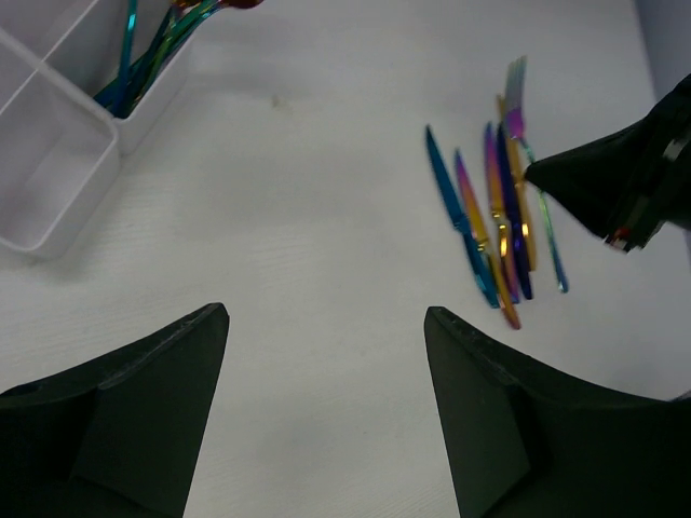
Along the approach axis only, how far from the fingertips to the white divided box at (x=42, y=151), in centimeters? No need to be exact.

16 centimeters

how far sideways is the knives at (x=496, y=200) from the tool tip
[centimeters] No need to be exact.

Right 18 centimeters

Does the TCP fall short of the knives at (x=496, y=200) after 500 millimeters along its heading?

No

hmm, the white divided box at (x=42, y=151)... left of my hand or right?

Left

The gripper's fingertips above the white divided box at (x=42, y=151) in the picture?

No

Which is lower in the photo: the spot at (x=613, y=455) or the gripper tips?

The spot at (x=613, y=455)

